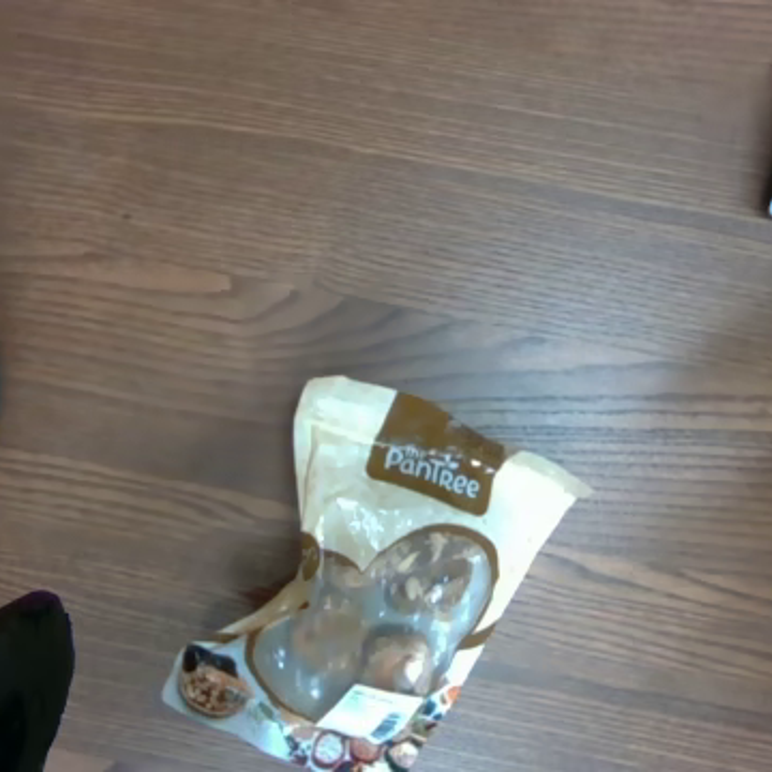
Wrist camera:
In the wrist view, the vertical jog that puts the tool tip in line with the packet is 20.2 centimeters down.
The gripper's remaining advance to be level with the packet is 16.9 centimeters.
The packet lies to the gripper's left.
